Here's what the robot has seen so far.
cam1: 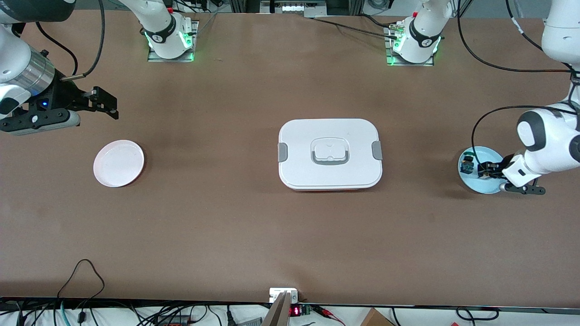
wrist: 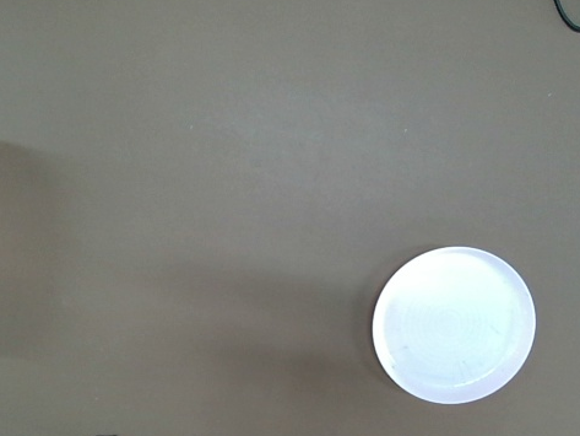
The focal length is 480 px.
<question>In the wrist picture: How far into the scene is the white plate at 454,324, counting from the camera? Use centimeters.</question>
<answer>That's 55.7 centimetres.</answer>
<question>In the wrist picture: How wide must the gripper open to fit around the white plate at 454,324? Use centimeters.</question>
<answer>Around 18.7 centimetres, I'd say.</answer>
